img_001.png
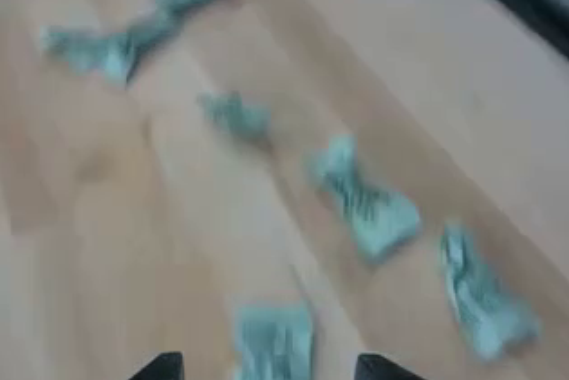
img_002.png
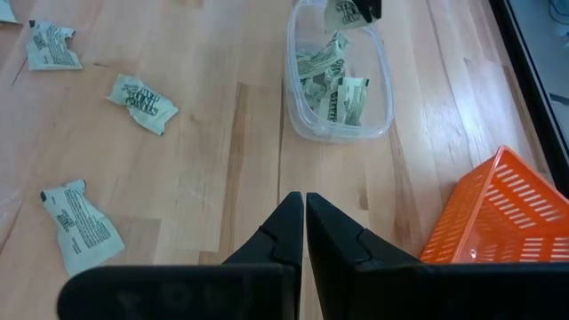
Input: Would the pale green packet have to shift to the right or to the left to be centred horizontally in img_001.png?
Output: Left.
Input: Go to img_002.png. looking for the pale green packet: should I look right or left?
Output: Left.
